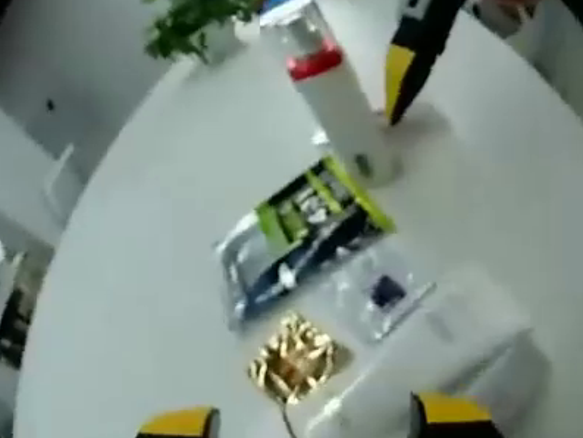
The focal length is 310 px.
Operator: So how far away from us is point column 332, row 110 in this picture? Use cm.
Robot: 21 cm
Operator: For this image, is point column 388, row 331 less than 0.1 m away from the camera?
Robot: No
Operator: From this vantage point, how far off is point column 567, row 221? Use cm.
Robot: 16 cm
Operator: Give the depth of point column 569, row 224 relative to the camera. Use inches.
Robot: 6 in
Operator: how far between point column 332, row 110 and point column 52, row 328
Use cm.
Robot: 72 cm
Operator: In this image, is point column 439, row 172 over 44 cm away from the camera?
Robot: No
